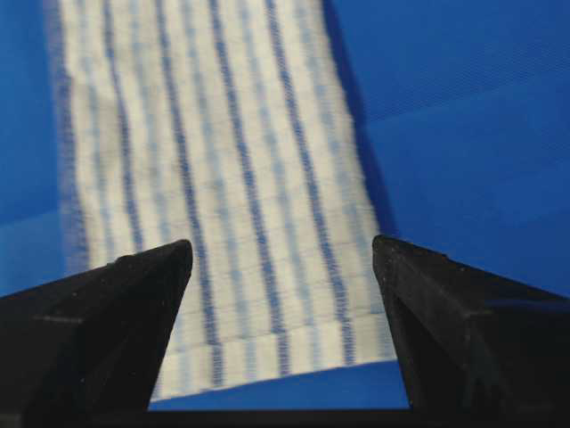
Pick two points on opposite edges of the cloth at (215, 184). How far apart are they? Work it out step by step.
Actual size ~ 13.7 cm
Edges: (62, 205), (359, 166)
Apparent size = sqrt((359 - 62)**2 + (205 - 166)**2) = 300 px
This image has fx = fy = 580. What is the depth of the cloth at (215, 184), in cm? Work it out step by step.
Distance from the camera = focal length * actual size / apparent size = 580 * 13.7 / 300 = 26.5 cm
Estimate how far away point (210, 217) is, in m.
0.249
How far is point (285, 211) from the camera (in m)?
0.244
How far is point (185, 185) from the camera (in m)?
0.256
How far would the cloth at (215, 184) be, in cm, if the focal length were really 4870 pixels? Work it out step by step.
Distance from the camera = focal length * actual size / apparent size = 4870 * 13.7 / 300 = 222.4 cm
